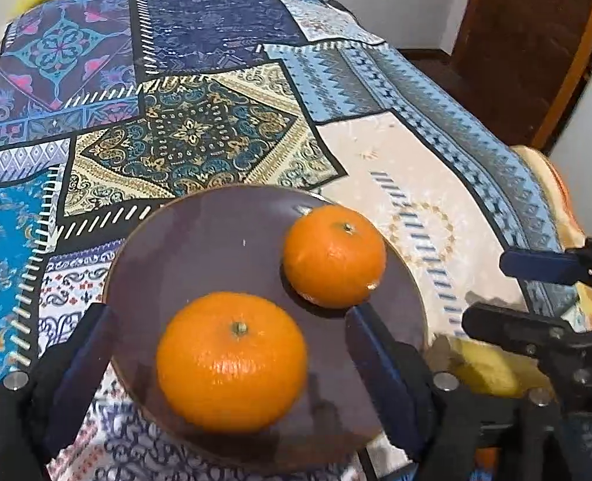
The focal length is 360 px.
* **the spot at x=44, y=278 vs the spot at x=427, y=172 nearer:** the spot at x=44, y=278
* **Distance (the spot at x=297, y=434, the spot at x=532, y=254):** 6.5 inches
* **farther one between the spot at x=273, y=391 and the spot at x=110, y=263:** the spot at x=110, y=263
* **less depth (the spot at x=483, y=328 vs the spot at x=532, y=254):** the spot at x=483, y=328
* **the spot at x=297, y=434 depth:** 6.5 inches
